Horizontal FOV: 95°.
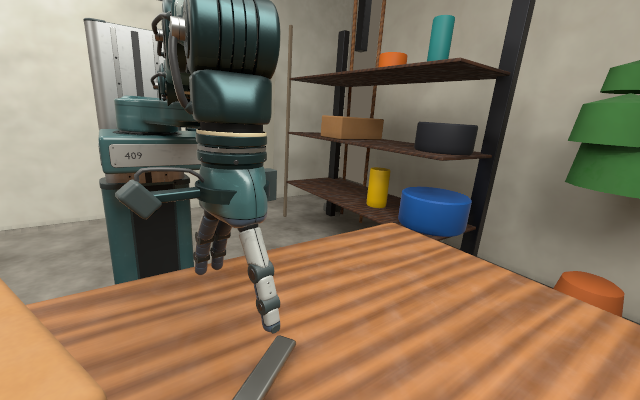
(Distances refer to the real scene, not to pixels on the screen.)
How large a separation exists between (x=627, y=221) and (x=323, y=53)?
344.5 cm

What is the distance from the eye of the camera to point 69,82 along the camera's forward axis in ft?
8.367

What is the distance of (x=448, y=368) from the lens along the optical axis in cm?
44.0

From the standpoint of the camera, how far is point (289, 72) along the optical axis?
2791 millimetres

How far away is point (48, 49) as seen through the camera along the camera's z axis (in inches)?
95.52

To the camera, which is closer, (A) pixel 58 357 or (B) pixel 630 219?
(A) pixel 58 357

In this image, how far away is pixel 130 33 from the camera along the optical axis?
0.739 metres

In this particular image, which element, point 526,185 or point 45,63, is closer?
point 526,185

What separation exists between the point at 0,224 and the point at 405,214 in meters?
3.351

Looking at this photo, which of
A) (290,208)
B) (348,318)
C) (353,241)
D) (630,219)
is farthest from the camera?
(290,208)

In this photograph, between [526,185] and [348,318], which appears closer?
[348,318]

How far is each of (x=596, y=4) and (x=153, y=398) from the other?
2847mm

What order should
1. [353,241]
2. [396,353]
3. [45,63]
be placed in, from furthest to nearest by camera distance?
[45,63], [353,241], [396,353]

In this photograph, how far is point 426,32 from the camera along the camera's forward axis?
2.811m

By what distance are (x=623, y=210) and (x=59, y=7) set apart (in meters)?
4.365

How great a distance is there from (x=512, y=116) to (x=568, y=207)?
0.776 meters

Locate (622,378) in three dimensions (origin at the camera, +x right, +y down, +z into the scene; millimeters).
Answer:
(452, 267, 443)

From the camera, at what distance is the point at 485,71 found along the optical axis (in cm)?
170.5

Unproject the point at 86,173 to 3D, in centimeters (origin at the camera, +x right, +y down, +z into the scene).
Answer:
(-219.4, -24.9, 278.0)

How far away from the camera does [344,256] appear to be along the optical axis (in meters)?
0.771

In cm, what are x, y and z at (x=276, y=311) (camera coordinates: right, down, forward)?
(-3.7, 9.6, 25.5)

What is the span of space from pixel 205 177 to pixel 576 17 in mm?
2712

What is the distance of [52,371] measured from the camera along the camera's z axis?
19.1 cm
